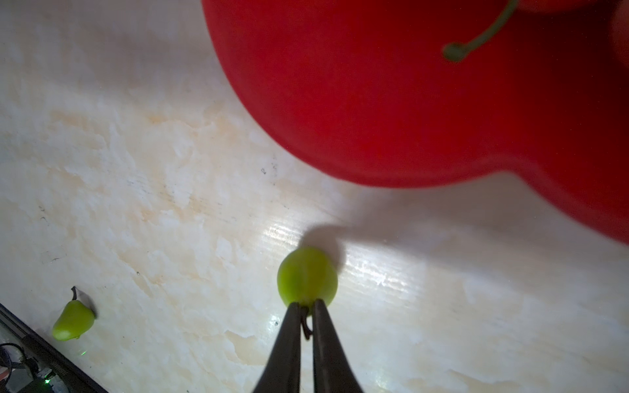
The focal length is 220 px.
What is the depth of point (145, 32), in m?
0.130
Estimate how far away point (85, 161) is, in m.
0.184
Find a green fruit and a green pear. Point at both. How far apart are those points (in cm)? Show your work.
Green fruit: at (306, 273), depth ≈ 10.8 cm
Green pear: at (75, 321), depth ≈ 23.3 cm
Offset in the image plane ≈ 26.2 cm
Depth offset = 23.3 − 10.8 = 12.5 cm
Total distance = √(offset in the image plane² + depth offset²) = √(26.2² + 12.5²) = 29.0 cm
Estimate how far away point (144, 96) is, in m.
0.143
